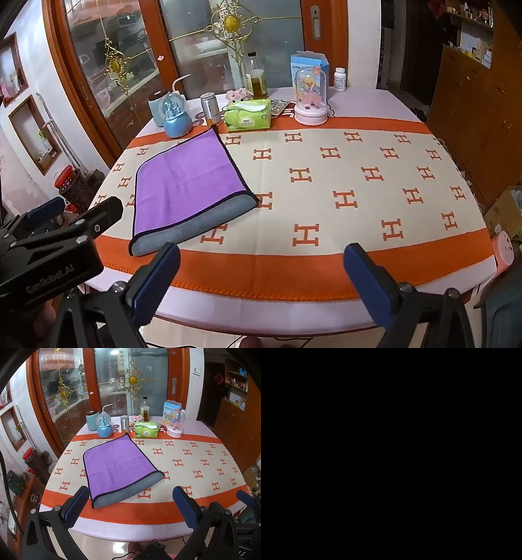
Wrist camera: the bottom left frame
Input: Between the surface at (x=64, y=428) and the towel near (x=117, y=462), which is nearer the lens?
Output: The towel near (x=117, y=462)
Input: Estimate depth: the surface at (x=203, y=416). No need to be exact. Write numbers in words.
Output: Two thousand five hundred nineteen millimetres
Input: I want the one farther from the camera, the surface at (x=140, y=408) or the surface at (x=122, y=510).
Output: The surface at (x=140, y=408)
Input: For this image, determine the depth of the surface at (x=143, y=407). No need to be exact. Write numbers in words.
Output: Six hundred seventy-two millimetres
Input: In terms of depth, which comes first from the camera: the surface at (x=146, y=384) or the surface at (x=43, y=469)?
Output: The surface at (x=146, y=384)
Input: how far apart the towel near (x=117, y=462) and the surface at (x=140, y=408)
No need to be exact. Write numbers in words.
Output: Four hundred seventy-nine millimetres
